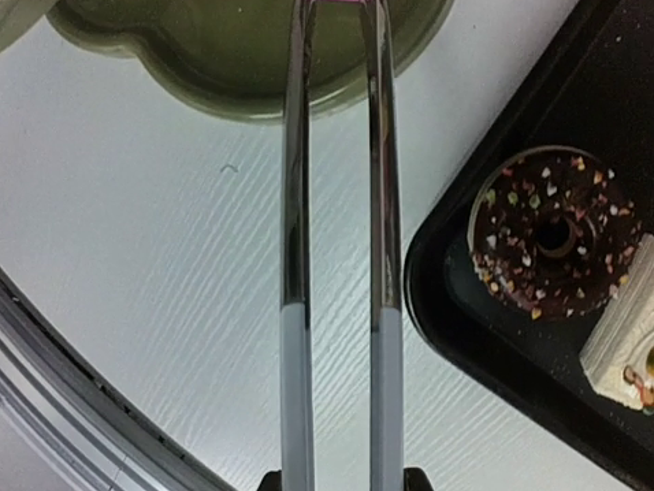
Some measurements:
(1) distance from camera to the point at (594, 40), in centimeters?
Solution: 16.1 centimeters from the camera.
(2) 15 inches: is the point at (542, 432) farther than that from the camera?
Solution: no
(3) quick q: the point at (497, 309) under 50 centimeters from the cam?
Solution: yes
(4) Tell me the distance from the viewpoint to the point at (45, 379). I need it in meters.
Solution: It's roughly 0.286 meters from the lens.
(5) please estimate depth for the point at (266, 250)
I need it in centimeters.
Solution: It's about 22.5 centimeters away.
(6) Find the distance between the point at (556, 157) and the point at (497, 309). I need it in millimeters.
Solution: It's about 76 millimeters.
